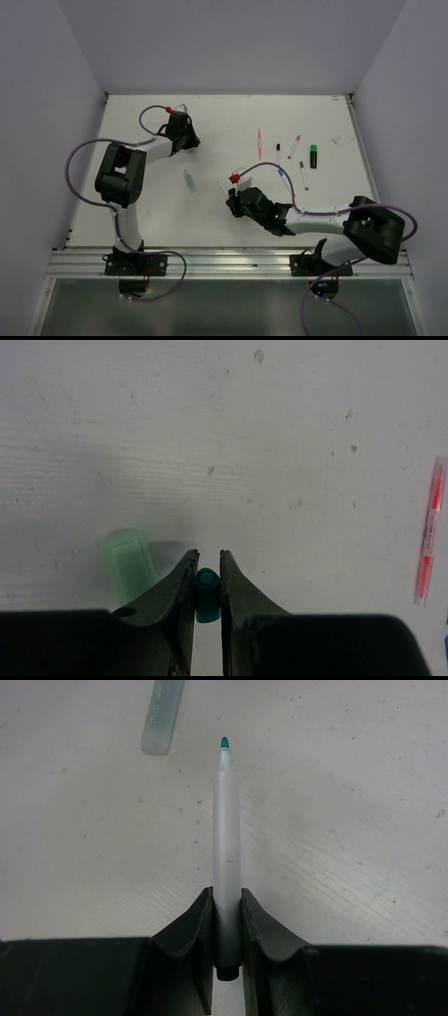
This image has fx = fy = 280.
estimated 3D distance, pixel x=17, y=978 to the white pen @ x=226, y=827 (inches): 4.1
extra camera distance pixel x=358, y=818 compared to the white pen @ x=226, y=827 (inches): 2.5
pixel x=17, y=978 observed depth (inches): 1.3
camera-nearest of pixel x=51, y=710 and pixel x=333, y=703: pixel x=333, y=703
